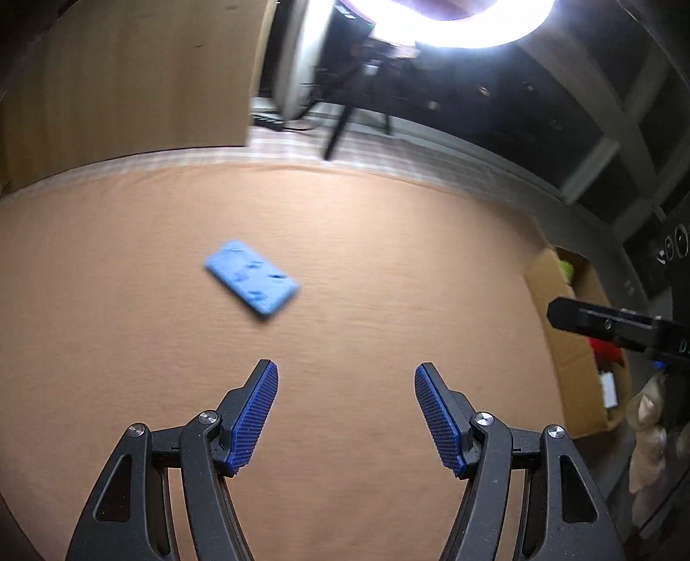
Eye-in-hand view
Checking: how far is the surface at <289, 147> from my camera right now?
32.8 centimeters
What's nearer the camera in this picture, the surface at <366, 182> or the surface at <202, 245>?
the surface at <202, 245>
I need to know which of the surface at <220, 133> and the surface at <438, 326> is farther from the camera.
the surface at <220, 133>
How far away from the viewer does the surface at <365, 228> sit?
27.2 centimeters
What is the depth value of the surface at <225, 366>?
16.8 centimeters
